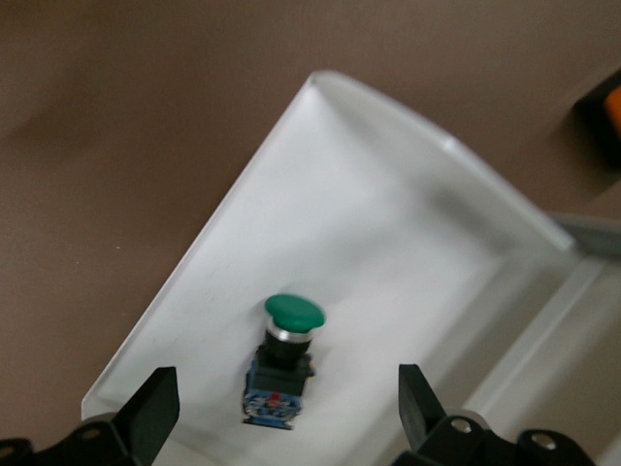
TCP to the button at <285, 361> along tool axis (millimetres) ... 70
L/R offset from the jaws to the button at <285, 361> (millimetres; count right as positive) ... -6
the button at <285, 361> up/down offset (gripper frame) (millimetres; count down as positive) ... 29
